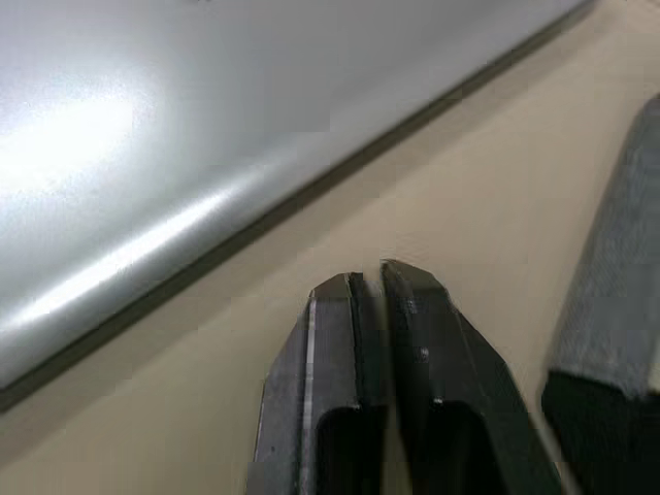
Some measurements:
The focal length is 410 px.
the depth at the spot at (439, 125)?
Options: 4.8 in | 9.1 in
4.8 in
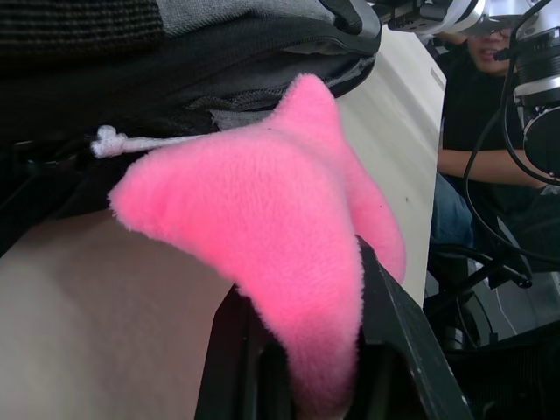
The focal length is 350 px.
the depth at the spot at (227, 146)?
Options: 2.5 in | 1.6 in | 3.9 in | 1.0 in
2.5 in
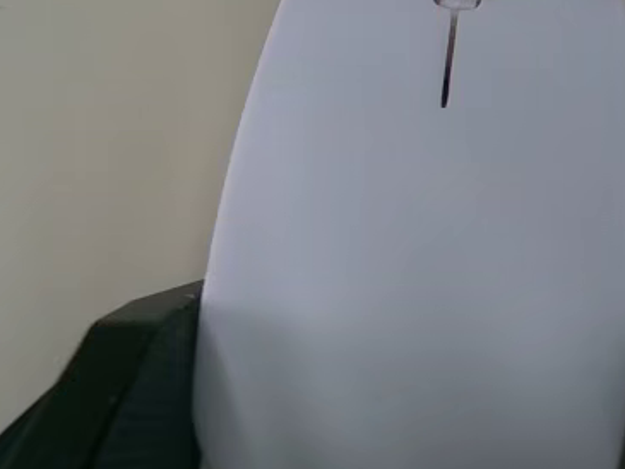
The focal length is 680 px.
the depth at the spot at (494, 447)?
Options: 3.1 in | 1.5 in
3.1 in
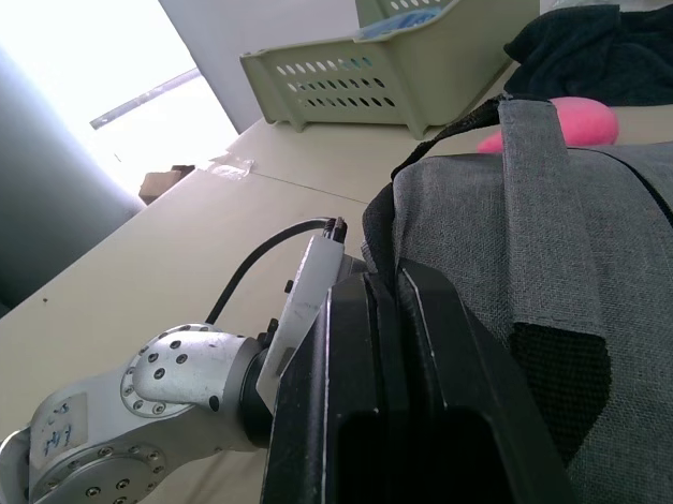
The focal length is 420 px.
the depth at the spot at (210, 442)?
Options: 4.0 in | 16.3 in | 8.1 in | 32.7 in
8.1 in
